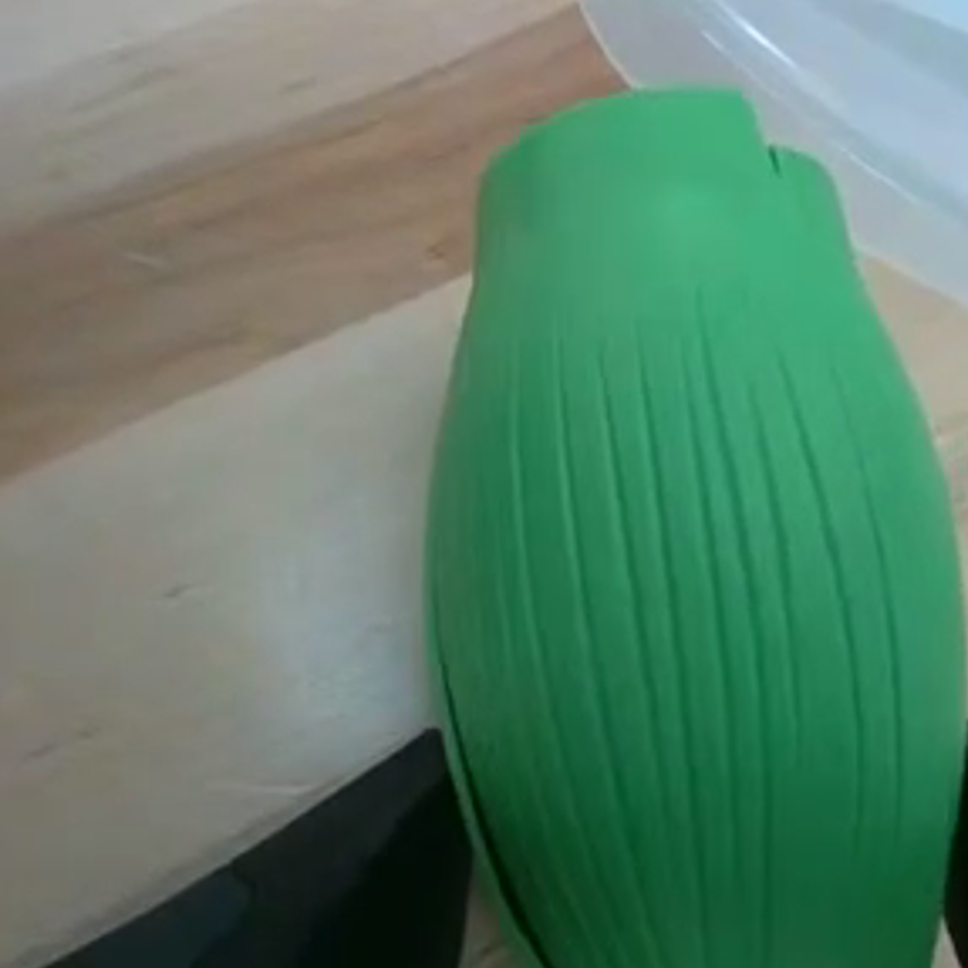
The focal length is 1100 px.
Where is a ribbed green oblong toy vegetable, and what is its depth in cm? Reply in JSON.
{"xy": [696, 585], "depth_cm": 7.8}
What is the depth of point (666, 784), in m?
0.079
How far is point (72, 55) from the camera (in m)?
0.127
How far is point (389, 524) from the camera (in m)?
0.119
